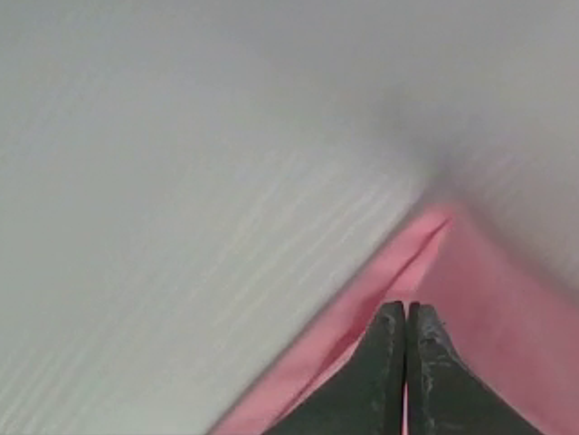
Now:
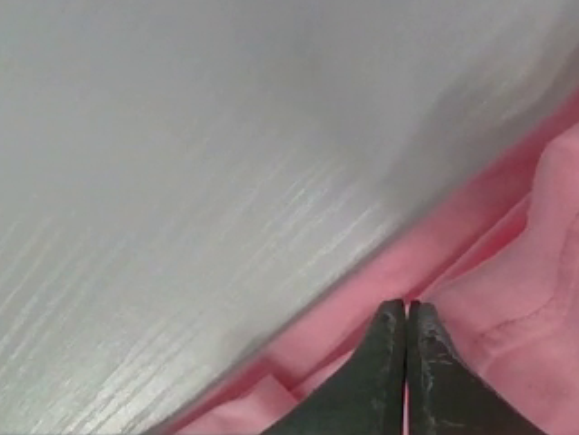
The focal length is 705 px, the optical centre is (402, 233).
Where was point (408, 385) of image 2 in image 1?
on the gripper
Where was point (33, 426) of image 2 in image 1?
out of view
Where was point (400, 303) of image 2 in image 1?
on the gripper
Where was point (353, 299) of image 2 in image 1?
out of view
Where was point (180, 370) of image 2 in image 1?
out of view
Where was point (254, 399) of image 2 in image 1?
out of view
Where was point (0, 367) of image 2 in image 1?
out of view
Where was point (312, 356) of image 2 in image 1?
out of view
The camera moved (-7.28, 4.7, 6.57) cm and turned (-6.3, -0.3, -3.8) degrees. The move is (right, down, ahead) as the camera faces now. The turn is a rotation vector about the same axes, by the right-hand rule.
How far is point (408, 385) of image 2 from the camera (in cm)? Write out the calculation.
Match in image 1: it moves with the camera, so can't triangulate
Depth by eye ≈ 10.2 cm
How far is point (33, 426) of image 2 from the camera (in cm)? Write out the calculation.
Match in image 1: out of view, so can't triangulate
Depth by eye ≈ 20.7 cm
